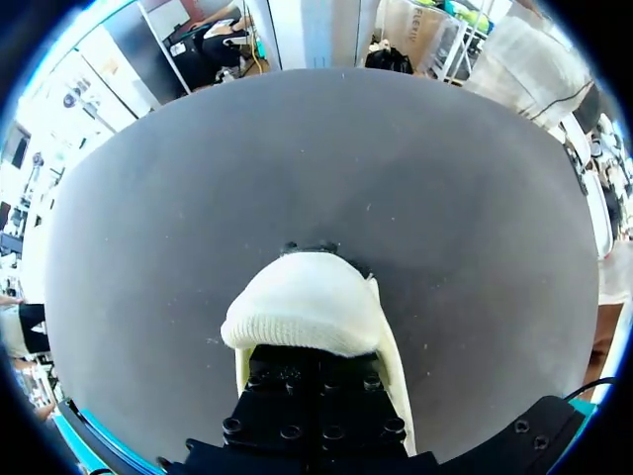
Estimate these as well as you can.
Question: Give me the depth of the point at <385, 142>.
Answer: 19.2 centimeters.

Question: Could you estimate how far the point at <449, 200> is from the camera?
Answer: 17.5 centimeters.

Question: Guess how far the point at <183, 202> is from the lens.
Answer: 18.8 centimeters.

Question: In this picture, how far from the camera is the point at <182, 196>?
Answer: 19.0 centimeters.

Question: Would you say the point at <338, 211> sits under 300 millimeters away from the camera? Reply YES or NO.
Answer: YES.

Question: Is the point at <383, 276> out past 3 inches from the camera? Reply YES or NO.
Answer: YES.

